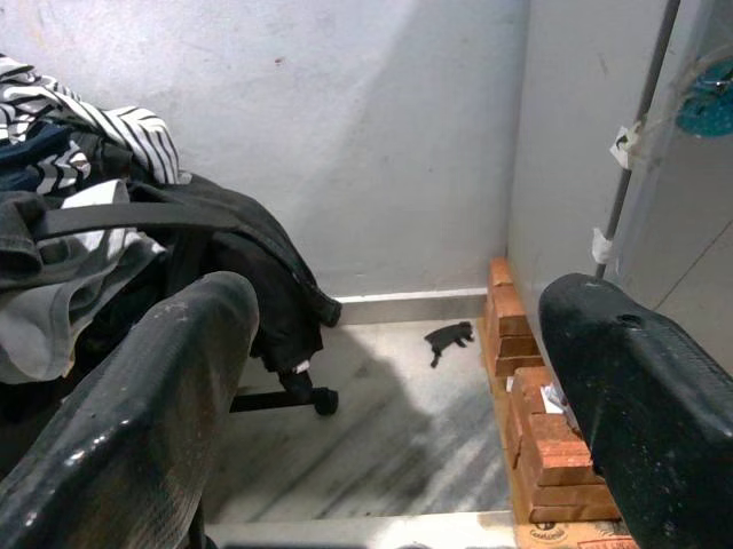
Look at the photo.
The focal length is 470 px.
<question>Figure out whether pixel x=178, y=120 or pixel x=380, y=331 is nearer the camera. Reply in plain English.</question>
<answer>Pixel x=178, y=120 is in front.</answer>
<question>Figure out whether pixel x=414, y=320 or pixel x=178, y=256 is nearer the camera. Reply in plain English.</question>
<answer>Pixel x=178, y=256 is in front.</answer>
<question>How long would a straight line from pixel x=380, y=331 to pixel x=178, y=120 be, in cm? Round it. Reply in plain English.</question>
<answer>I'd say 63 cm.</answer>
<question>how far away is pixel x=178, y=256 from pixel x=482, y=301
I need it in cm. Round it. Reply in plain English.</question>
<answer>75 cm or so.</answer>
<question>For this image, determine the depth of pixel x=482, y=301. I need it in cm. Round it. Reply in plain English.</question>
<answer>Estimated at 111 cm.</answer>
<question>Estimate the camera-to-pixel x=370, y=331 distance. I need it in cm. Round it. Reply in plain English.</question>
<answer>Depth: 114 cm.</answer>
